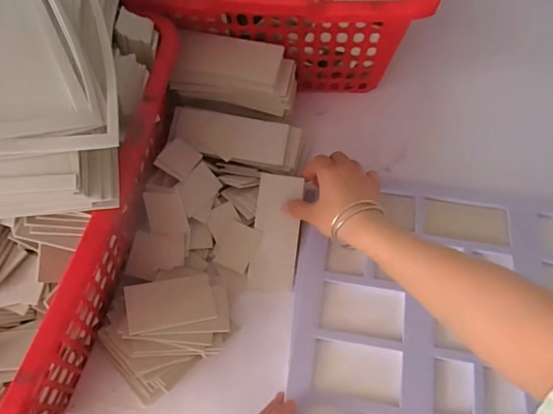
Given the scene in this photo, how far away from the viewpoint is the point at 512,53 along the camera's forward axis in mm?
767

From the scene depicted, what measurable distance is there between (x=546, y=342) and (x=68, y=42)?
0.41 metres

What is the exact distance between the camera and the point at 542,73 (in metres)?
0.73

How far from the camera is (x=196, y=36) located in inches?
20.69

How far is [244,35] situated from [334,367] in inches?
15.61

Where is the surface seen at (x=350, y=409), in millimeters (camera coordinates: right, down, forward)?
(74, 202, 415)

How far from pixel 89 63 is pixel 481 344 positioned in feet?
1.21

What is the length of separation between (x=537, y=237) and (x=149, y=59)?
19.00 inches

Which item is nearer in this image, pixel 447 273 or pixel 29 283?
pixel 447 273

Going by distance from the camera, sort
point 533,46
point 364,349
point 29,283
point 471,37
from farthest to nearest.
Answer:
point 471,37
point 533,46
point 364,349
point 29,283

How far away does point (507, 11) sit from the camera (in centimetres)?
76.4

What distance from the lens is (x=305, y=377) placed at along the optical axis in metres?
0.42

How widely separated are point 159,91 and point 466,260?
325 mm

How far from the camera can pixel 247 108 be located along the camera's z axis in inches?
22.40

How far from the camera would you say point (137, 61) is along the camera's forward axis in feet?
1.42

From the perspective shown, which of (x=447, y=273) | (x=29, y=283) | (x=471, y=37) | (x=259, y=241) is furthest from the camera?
(x=471, y=37)

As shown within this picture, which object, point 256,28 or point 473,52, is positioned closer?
point 256,28

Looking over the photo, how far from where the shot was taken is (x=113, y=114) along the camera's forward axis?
324 millimetres

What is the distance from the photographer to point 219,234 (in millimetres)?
508

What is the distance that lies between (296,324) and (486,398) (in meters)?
0.20

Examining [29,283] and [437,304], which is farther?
[29,283]

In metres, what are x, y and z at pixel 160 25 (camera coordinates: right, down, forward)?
(-0.124, -0.194, 0.470)

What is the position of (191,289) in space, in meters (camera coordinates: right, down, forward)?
(-0.093, 0.090, 0.461)
